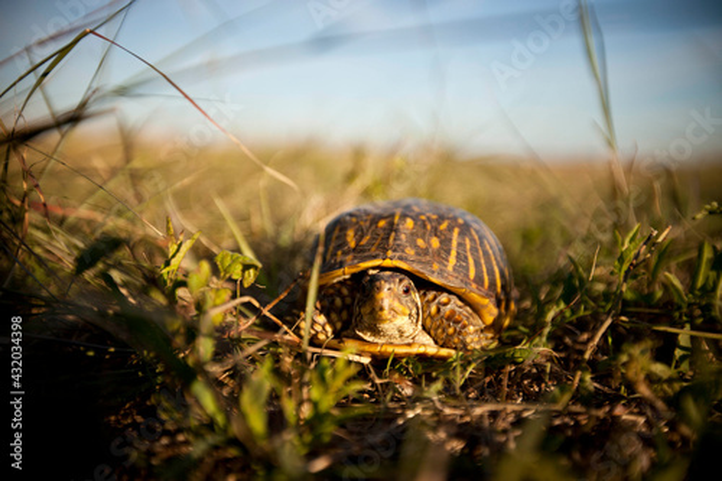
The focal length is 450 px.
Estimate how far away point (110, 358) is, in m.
0.175
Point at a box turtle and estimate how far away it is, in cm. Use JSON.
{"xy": [412, 278], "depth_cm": 23.9}
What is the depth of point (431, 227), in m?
0.237
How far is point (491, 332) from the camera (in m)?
0.225
